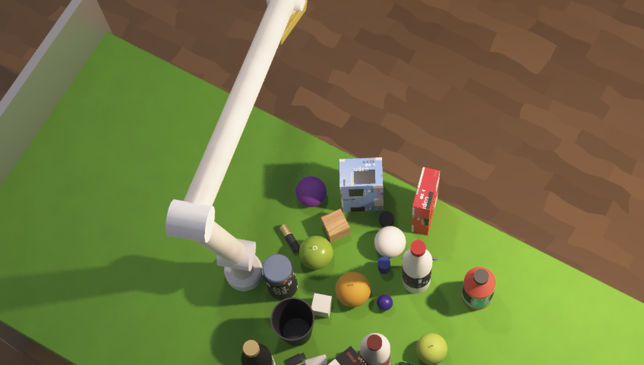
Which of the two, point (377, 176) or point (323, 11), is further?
point (323, 11)

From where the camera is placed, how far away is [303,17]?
3535 mm

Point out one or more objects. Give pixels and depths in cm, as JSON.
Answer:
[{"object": "cap", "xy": [386, 219], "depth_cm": 257.5}, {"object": "ball", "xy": [389, 242], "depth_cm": 250.5}]

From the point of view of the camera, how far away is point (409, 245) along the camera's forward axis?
2.569 meters

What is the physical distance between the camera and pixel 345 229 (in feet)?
8.343

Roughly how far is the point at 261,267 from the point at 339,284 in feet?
0.573

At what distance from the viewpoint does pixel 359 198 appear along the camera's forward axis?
252.5cm

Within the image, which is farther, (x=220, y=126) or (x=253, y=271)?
(x=253, y=271)

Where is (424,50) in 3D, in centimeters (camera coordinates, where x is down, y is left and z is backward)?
(-38.1, -29.7, -347.5)

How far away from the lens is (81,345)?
99.69 inches

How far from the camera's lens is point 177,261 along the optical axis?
2.585m

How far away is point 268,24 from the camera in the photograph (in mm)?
2216

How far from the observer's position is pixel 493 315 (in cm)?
250.5

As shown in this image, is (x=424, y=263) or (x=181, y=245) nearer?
(x=424, y=263)

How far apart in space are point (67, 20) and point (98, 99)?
215 millimetres

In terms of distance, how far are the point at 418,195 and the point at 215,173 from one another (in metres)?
0.563

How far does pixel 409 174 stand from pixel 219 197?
0.855 meters

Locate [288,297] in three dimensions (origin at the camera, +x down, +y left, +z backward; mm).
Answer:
(242, 71, -2528)
